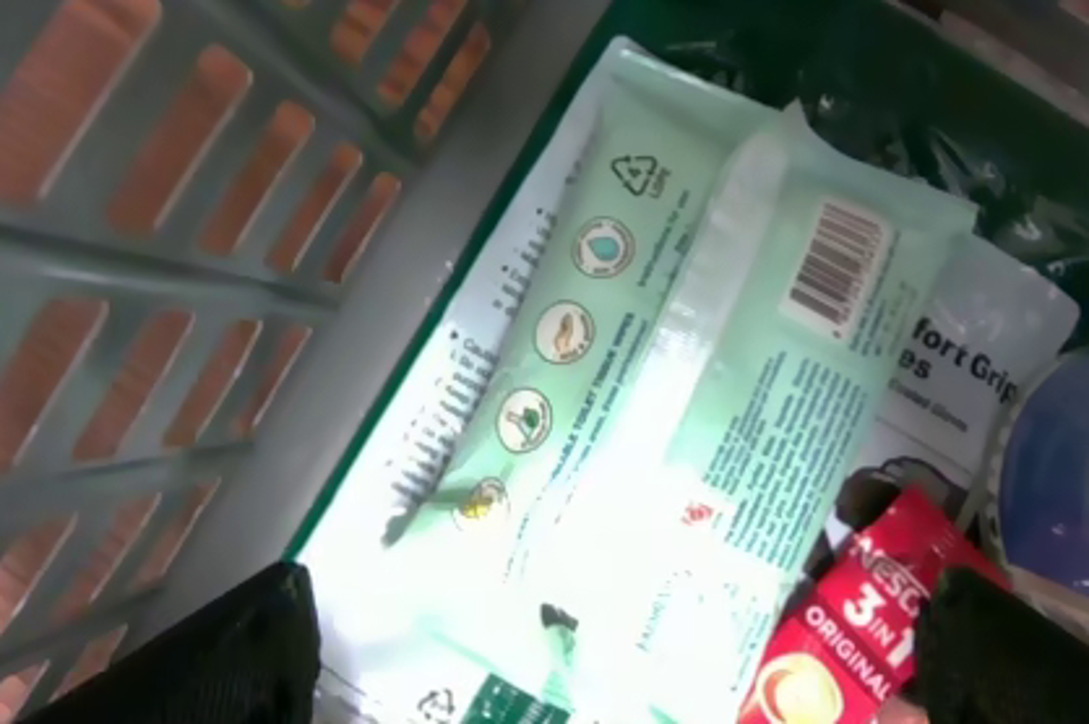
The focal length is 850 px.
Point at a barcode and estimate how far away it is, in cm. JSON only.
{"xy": [842, 264], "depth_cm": 17.7}
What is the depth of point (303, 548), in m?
0.189
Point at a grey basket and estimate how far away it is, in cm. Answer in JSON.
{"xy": [168, 230], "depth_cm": 11.2}
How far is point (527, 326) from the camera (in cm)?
17.8
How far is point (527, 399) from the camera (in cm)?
17.3
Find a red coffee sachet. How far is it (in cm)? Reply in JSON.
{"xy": [845, 647], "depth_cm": 18.2}
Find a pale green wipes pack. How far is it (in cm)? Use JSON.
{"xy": [663, 438], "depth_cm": 16.9}
